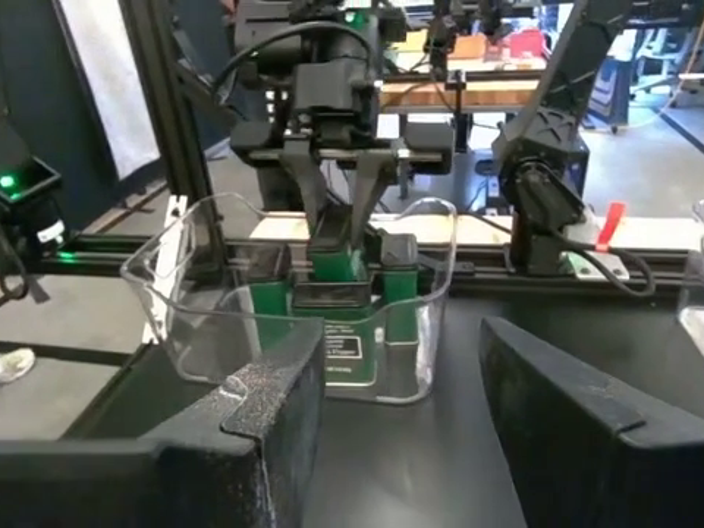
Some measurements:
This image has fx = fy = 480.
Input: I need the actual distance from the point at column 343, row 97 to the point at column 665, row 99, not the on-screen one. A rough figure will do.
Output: 4.23m
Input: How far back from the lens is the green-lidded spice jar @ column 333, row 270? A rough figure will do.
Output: 0.37m
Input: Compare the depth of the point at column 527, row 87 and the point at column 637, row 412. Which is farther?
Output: the point at column 527, row 87
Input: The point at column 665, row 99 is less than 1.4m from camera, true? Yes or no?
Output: no
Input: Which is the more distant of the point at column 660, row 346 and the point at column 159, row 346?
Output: the point at column 159, row 346
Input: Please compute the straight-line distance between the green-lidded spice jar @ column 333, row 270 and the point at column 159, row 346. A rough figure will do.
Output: 0.21m
